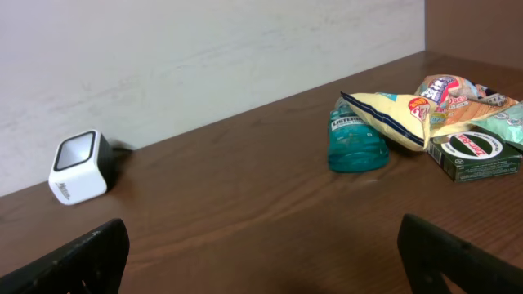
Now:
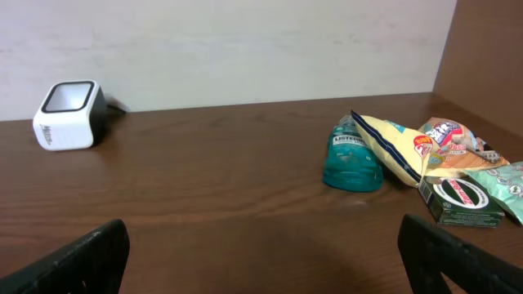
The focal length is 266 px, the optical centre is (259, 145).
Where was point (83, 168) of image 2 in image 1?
[103, 214]
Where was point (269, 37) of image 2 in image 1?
[246, 43]
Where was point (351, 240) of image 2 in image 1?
[370, 221]
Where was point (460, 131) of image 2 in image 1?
[456, 83]
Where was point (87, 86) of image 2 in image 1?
[90, 136]
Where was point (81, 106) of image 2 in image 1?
[88, 156]
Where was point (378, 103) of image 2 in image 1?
[373, 76]
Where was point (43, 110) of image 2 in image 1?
[55, 169]
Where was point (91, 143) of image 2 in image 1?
[105, 188]
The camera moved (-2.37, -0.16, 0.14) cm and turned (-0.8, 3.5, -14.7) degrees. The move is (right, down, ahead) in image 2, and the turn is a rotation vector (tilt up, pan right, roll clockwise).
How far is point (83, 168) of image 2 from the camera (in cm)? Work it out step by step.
In image 1: (103, 214)
Lens distortion: small
Without the rotation = (103, 214) rotated by (0.8, -3.5, 14.7) degrees = (68, 167)
Disparity in x = 68 - 83 = -15 px
Pixels from centre = 68 - 259 = -191 px
Depth = (focal length × move right - pixels from centre × move ahead) / disparity = (266 × (-2.37) - (-191) × 0.14) / (-15) = (-630.42 - (-26.74)) / (-15) = -603.68 / (-15) = 40.2 cm
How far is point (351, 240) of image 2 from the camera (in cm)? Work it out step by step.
In image 1: (370, 221)
Lens distortion: small
Without the rotation = (370, 221) rotated by (0.8, -3.5, 14.7) degrees = (329, 238)
Disparity in x = 329 - 351 = -22 px
Pixels from centre = 329 - 259 = 70 px
Depth = (focal length × move right - pixels from centre × move ahead) / disparity = (266 × (-2.37) - 70 × 0.14) / (-22) = (-630.42 - 9.8) / (-22) = -640.22 / (-22) = 29.1 cm
